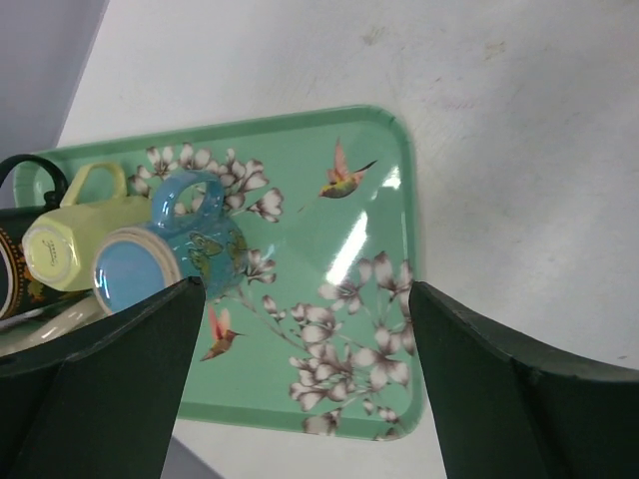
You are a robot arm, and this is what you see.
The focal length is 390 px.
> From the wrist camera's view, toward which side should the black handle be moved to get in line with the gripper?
right
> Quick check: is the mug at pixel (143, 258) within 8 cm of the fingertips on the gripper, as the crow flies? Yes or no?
no
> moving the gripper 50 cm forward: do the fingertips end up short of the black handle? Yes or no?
no
